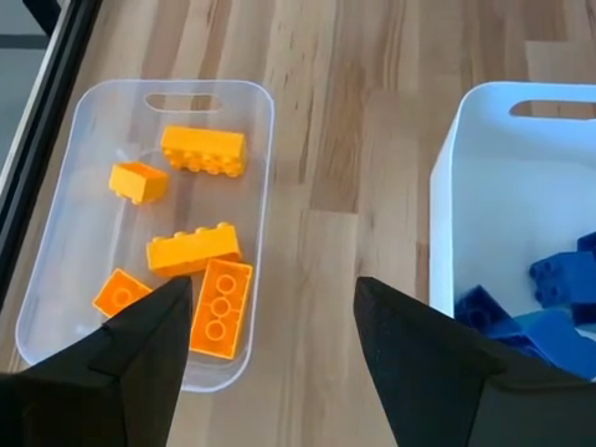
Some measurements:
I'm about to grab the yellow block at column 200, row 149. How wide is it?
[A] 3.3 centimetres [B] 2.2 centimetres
[A] 3.3 centimetres

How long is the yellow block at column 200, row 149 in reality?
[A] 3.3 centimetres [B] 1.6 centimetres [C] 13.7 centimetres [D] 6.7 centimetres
[D] 6.7 centimetres

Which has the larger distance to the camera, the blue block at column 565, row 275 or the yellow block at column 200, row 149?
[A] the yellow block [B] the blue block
[A] the yellow block

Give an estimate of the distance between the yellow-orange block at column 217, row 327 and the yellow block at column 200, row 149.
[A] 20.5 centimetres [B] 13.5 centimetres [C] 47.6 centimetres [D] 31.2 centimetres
[B] 13.5 centimetres

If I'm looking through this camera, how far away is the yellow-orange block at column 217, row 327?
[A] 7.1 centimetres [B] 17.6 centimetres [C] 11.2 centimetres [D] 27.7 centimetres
[D] 27.7 centimetres

